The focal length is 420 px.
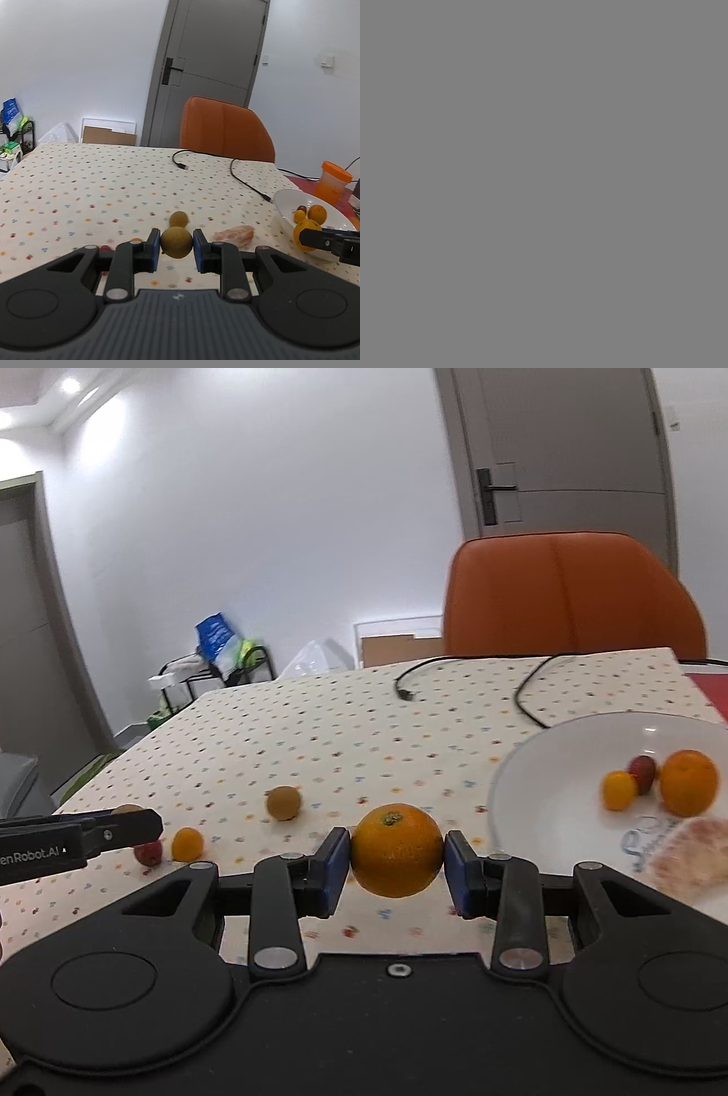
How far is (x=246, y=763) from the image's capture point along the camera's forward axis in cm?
40.4

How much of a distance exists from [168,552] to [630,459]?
2230mm

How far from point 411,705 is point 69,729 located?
8.985 feet

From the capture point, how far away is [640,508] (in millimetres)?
1188

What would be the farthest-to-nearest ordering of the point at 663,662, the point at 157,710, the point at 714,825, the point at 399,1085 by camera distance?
the point at 157,710 > the point at 663,662 > the point at 714,825 > the point at 399,1085

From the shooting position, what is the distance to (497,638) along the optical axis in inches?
22.55

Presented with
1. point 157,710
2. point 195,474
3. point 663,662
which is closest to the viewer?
point 663,662

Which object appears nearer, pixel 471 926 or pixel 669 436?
pixel 471 926

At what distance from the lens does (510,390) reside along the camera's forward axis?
1134 millimetres

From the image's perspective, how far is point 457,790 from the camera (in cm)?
29.6

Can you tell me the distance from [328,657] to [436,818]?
1531 mm

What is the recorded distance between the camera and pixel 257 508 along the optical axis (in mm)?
1701

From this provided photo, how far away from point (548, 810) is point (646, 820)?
6.6 centimetres

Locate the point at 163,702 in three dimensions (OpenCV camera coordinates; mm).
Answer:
(-1122, -165, 2150)

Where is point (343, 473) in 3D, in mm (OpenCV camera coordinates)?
(-104, -1081, 1520)

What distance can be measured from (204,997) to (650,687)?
1.541ft

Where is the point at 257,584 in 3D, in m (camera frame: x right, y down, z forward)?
(-0.521, -0.703, 1.886)

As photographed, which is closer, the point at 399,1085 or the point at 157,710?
the point at 399,1085

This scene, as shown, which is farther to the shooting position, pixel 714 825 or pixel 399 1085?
pixel 714 825

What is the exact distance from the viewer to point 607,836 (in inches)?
8.38

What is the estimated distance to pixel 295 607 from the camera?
1.88m

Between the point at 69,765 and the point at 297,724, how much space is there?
2642 millimetres

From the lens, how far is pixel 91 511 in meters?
1.94
